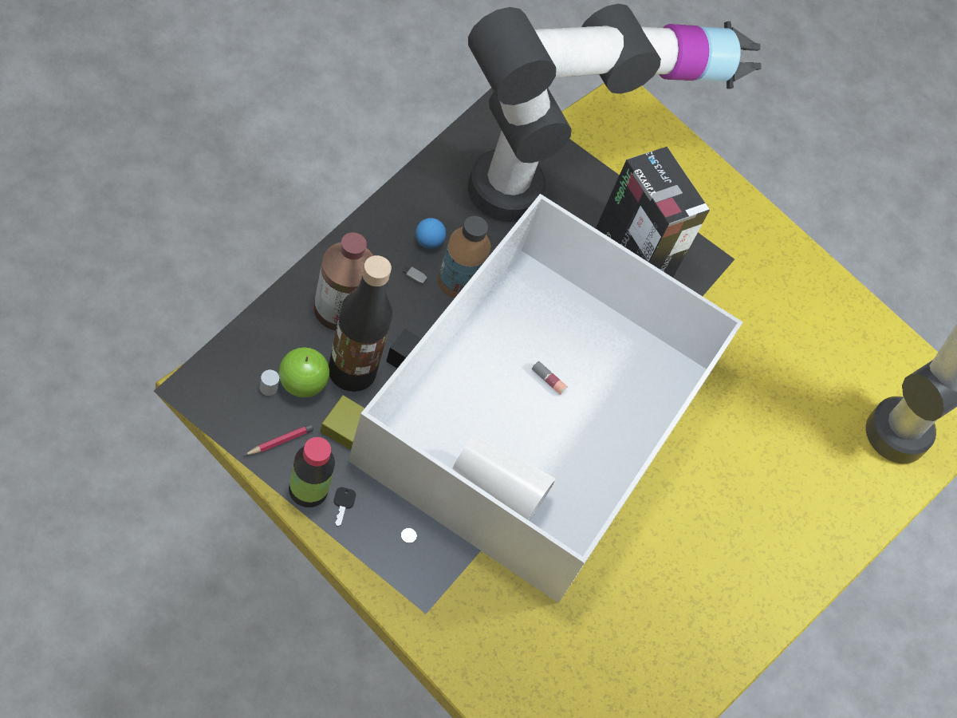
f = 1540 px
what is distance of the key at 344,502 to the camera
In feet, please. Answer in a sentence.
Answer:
It's 5.9 ft away.
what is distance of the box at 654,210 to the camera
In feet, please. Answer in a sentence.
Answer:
It's 6.3 ft away.
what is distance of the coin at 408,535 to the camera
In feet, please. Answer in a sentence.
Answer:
It's 5.9 ft away.
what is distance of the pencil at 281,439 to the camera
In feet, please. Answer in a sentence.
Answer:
It's 6.0 ft away.
